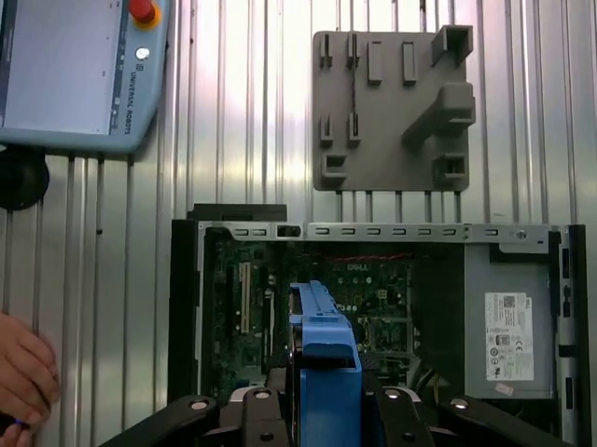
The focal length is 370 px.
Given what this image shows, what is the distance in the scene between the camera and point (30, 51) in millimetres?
467

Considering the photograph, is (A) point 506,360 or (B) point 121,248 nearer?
(A) point 506,360

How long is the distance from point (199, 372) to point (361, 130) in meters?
0.35

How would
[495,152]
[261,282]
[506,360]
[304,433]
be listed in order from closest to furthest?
[304,433] → [506,360] → [261,282] → [495,152]

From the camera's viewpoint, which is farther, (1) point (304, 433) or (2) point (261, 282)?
(2) point (261, 282)

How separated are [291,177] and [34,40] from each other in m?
0.37

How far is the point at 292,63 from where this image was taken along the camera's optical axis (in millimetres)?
503

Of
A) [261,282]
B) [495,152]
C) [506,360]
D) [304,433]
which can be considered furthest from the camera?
[495,152]

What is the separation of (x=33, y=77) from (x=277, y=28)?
0.32m

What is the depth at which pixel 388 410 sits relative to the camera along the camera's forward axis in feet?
0.35

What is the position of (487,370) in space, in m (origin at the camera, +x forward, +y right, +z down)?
(0.326, 0.169, 0.126)

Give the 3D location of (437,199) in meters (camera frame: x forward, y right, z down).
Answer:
(0.494, 0.187, -0.039)

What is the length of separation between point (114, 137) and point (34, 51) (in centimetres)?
15.7

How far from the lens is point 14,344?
17.58 inches

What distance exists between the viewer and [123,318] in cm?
48.2

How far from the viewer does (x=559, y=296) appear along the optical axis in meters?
0.32

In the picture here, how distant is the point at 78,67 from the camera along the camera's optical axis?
0.47m

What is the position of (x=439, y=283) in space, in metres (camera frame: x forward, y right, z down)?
(0.386, 0.149, 0.057)

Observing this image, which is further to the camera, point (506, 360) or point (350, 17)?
point (350, 17)

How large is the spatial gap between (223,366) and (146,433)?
389 millimetres

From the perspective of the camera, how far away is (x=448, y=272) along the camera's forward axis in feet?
1.20

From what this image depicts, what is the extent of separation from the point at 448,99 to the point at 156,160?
36.4 centimetres

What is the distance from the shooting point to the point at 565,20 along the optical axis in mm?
513
